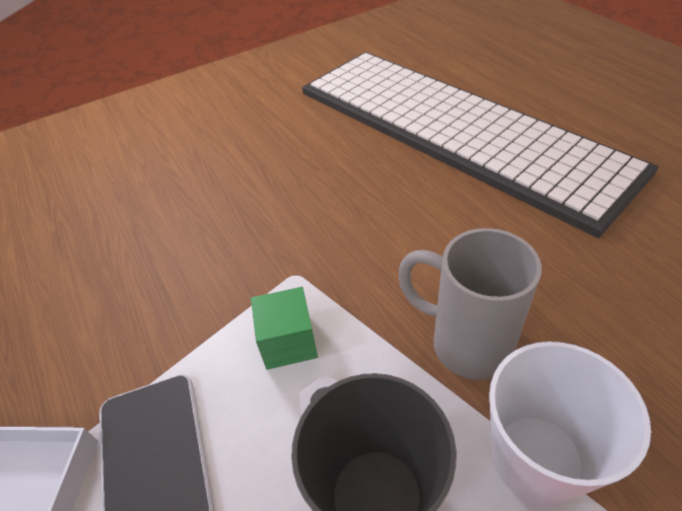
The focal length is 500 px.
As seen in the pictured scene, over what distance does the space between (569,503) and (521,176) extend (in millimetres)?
323

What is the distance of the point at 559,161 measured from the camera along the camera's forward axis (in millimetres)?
548

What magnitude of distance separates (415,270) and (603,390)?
0.20 m

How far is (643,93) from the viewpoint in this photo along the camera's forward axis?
2.139ft

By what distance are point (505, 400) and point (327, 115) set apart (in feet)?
1.50

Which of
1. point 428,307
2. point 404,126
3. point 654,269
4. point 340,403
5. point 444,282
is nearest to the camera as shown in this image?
point 340,403

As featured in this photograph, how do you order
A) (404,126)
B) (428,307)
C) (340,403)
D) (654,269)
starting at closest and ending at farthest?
(340,403) → (428,307) → (654,269) → (404,126)

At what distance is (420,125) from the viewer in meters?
0.61

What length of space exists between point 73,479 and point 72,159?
0.43 metres

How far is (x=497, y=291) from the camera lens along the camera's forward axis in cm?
40.6

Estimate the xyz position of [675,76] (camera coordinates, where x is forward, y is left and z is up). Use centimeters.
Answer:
(67.4, -45.3, 24.3)

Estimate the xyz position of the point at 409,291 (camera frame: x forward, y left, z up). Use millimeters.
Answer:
(412, -56, -30)

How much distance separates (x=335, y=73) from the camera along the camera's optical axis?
0.71 meters

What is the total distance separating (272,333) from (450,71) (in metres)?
0.51

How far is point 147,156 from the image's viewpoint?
63.9 centimetres

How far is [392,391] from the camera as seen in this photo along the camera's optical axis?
12.38 inches

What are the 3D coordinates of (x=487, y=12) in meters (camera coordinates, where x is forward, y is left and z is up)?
(0.848, -0.249, 0.412)

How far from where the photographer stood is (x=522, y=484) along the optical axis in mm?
312

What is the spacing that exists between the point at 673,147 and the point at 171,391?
59.5 centimetres

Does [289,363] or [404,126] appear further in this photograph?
[404,126]

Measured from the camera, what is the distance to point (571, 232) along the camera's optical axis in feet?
1.63

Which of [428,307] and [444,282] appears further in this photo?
[428,307]
